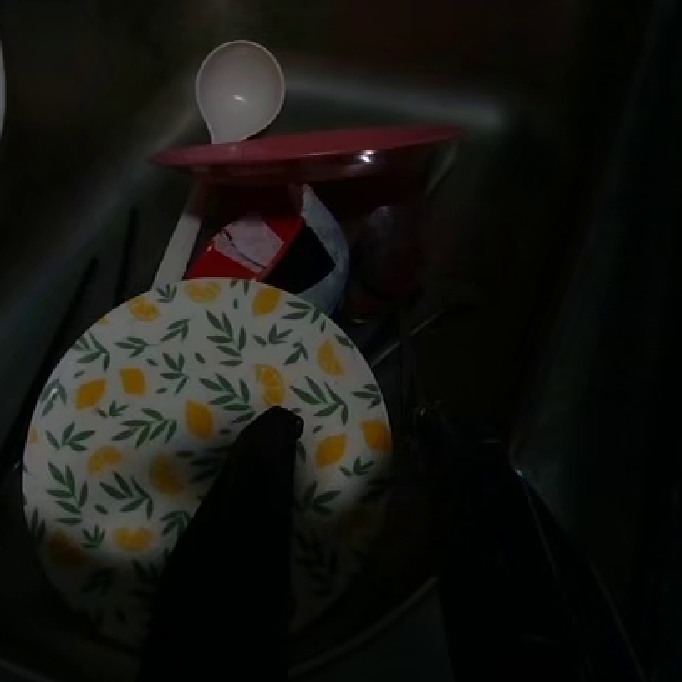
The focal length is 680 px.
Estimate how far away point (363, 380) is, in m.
0.334
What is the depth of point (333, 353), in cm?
34.8
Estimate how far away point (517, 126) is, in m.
0.497
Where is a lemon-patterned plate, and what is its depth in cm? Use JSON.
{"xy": [147, 402], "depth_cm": 35.3}
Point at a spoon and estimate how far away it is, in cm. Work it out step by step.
Pixel: (241, 77)
Endpoints: (197, 105), (282, 73)
Size in the image = √((282 - 197)² + (105 - 73)²) = 91 px
Actual size ≈ 7.2 cm
Distance = focal length · actual size / size in the image = 680 · 7.2 / 91 = 53.8 cm
